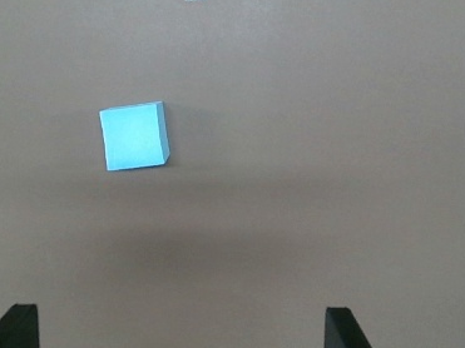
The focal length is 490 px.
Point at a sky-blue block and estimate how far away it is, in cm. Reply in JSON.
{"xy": [133, 130], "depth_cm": 49.3}
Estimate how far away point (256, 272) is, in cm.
57.0
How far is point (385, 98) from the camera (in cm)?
54.7
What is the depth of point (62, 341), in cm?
57.8
